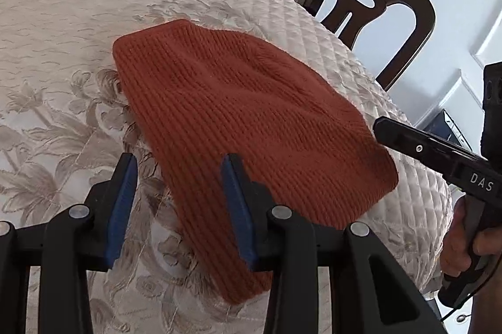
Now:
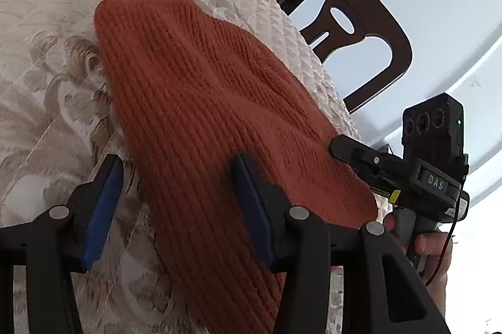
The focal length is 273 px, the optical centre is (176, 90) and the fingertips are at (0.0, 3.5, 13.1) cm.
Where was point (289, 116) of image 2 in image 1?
[289, 96]
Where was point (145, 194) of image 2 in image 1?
[165, 177]
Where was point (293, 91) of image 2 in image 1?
[293, 75]
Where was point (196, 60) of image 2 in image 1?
[192, 67]
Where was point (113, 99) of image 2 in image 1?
[132, 111]
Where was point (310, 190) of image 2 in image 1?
[310, 158]
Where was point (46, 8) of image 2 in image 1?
[78, 53]
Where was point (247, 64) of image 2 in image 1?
[246, 61]
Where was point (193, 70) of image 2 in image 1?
[190, 77]
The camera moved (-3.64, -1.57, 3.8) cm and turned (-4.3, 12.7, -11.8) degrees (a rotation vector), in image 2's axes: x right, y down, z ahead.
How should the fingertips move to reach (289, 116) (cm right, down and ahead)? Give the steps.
Same point in image 1: (289, 96)
Lens distortion: small
With the camera's turn undone = (289, 96) rotated by (4.3, -12.7, 11.8) degrees = (222, 91)
Parallax in x = 222 − 289 = -67 px
Pixels from centre = 222 − 176 = 46 px
Depth = (focal length × move right − pixels from centre × move ahead) / parallax = (273 × (-3.64) − 46 × 3.8) / (-67) = (-993.72 − 174.8) / (-67) = -1168.52 / (-67) = 17.4 cm
Right of the camera ≈ 7.7 cm
Down from the camera ≈ 1.8 cm
From the fingertips = (right, down, depth) − fingertips = (7.7, 1.8, 17.4) − (0.0, 3.5, 13.1) = (7.7, -1.7, 4.3) cm
Between the fingers? no
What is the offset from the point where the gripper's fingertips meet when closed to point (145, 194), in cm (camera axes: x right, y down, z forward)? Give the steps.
Same point in image 1: (165, 177)
Lens distortion: small
With the camera's turn undone = (165, 177) rotated by (4.3, -12.7, 11.8) degrees = (88, 148)
Parallax in x = 88 − 145 = -57 px
Pixels from centre = 88 − 176 = -88 px
Depth = (focal length × move right − pixels from centre × move ahead) / parallax = (273 × (-3.64) − (-88) × 3.8) / (-57) = (-993.72 − (-334.4)) / (-57) = -659.32 / (-57) = 11.6 cm
Right of the camera ≈ -1.4 cm
Down from the camera ≈ 4.7 cm
From the fingertips = (right, down, depth) − fingertips = (-1.4, 4.7, 11.6) − (0.0, 3.5, 13.1) = (-1.4, 1.2, -1.5) cm
Between the fingers? yes
